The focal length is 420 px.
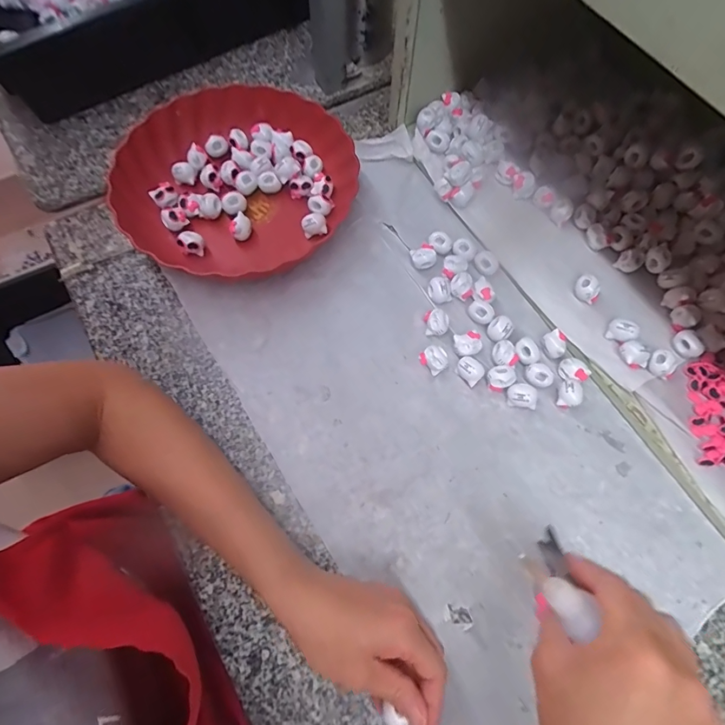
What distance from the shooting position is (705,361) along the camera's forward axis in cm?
38.9

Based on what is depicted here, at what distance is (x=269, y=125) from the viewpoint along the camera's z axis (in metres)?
0.48

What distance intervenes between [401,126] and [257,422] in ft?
1.23

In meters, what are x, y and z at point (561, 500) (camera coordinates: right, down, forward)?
(0.171, 0.119, 0.364)

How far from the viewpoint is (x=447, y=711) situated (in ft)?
1.02

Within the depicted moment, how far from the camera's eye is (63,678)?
192 mm

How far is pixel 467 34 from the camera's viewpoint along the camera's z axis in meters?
0.45

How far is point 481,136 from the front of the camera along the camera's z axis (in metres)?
0.46

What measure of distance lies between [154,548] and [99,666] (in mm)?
230

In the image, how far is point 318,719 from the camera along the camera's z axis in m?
0.31

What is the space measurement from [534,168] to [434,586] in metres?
0.44

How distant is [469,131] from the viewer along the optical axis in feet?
1.52

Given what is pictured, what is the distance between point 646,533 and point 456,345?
225 mm

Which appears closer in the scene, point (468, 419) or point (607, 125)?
point (468, 419)

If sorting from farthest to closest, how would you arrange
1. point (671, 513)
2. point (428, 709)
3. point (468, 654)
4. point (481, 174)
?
point (481, 174) → point (671, 513) → point (468, 654) → point (428, 709)

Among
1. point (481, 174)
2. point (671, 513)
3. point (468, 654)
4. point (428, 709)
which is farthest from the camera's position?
point (481, 174)

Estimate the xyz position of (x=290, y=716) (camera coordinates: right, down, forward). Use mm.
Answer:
(-52, 257, 308)

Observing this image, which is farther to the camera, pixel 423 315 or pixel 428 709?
pixel 423 315

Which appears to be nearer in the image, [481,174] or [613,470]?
[613,470]

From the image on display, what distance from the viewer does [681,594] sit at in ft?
1.12

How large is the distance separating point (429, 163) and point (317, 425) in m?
0.32

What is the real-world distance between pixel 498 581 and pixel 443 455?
0.348 feet

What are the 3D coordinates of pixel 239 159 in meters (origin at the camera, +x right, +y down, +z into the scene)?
(-0.137, -0.226, 0.472)
